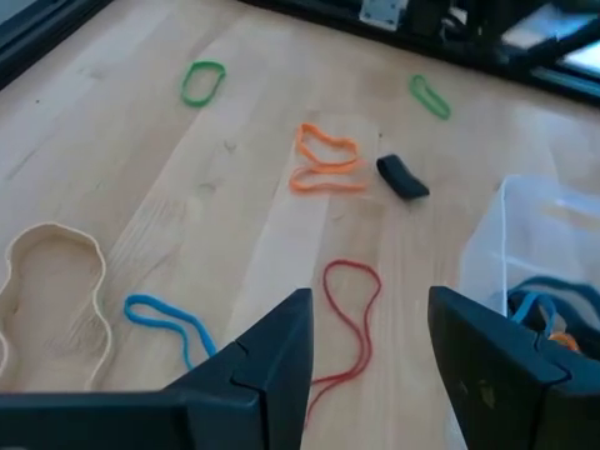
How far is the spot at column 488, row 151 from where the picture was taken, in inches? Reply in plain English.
From the viewpoint of this photo, the spot at column 488, row 151 is 17 inches away.

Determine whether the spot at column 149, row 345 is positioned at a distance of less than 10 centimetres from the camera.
No.

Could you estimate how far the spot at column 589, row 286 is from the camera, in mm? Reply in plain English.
From the lens, the spot at column 589, row 286 is about 314 millimetres away.

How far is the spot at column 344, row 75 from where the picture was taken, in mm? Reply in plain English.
The z-distance from the camera to the spot at column 344, row 75 is 469 millimetres.

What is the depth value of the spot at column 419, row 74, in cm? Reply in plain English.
Looking through the camera, the spot at column 419, row 74 is about 50 centimetres away.

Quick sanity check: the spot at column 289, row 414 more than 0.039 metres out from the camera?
Yes.

